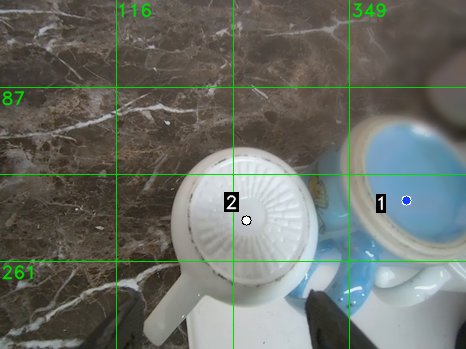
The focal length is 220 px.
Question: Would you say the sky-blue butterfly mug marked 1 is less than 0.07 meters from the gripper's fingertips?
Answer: no

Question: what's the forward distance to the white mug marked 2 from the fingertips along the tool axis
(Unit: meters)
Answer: Roughly 0.046 meters.

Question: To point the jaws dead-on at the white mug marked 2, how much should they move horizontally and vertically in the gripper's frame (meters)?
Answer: Just 0.013 meters to the right and 0.009 meters up.

